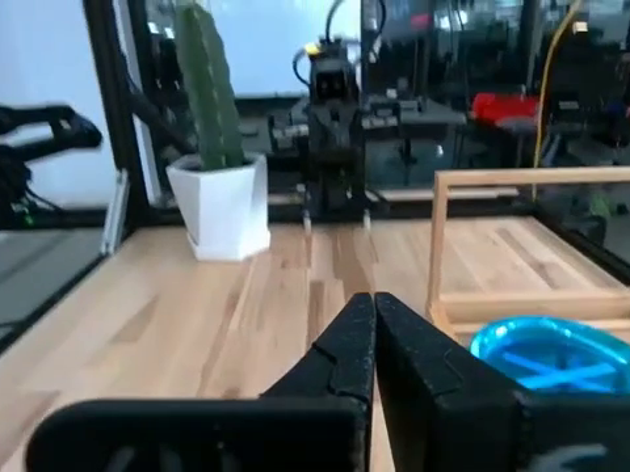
which is deeper the cactus at (211, 98) or pixel (361, 177)
pixel (361, 177)
which is deeper pixel (612, 30) or pixel (356, 289)
pixel (612, 30)
which is deeper pixel (284, 68) or pixel (139, 161)
pixel (284, 68)
which is deeper pixel (5, 53) or pixel (356, 161)
pixel (5, 53)
What is the Euclidean distance between the cactus at (211, 98) and pixel (284, 68)? No need to be exact.
2999 millimeters
